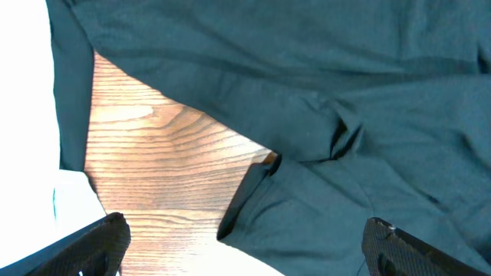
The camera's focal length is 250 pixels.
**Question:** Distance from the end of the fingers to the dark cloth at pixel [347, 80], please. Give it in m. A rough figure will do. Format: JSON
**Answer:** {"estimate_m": 0.24}

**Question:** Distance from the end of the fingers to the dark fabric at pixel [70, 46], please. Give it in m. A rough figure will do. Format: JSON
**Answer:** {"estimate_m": 0.28}

